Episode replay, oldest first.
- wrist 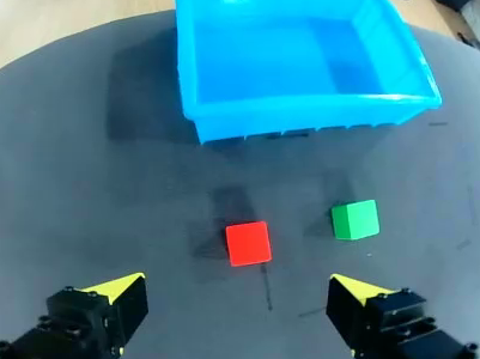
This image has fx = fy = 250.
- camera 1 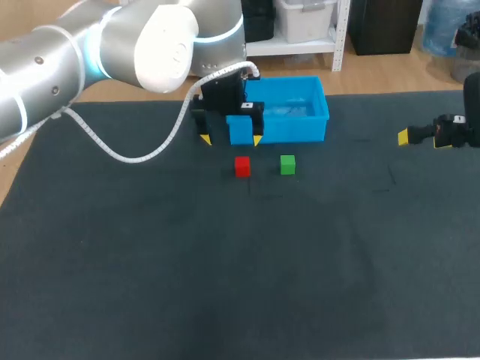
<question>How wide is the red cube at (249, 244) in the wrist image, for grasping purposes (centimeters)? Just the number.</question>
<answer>3.1</answer>
